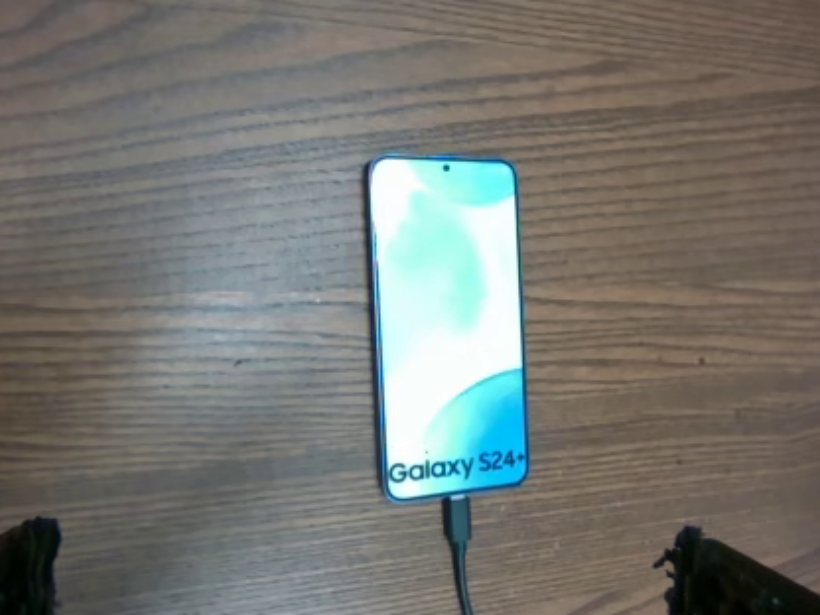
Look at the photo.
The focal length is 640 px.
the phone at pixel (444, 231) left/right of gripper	Right.
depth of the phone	296 millimetres.
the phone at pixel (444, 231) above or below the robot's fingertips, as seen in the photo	Above.
